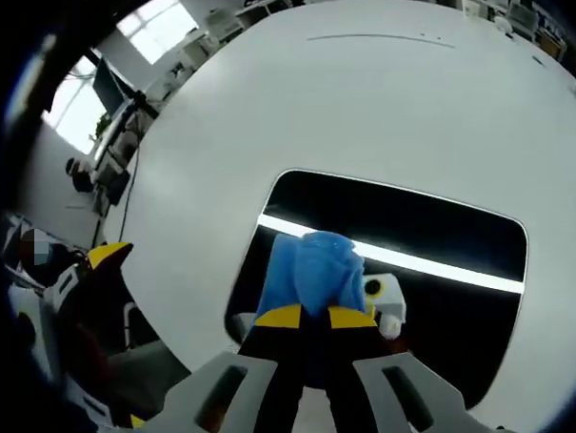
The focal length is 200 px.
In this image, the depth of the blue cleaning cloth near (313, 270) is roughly 106 millimetres.
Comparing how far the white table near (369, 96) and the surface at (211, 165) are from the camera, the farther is the surface at (211, 165).
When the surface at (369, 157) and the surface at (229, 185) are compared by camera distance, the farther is the surface at (229, 185).
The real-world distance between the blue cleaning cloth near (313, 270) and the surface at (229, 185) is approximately 143 millimetres.
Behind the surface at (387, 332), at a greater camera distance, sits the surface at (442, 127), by 36 millimetres.
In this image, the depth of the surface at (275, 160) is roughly 196 millimetres.
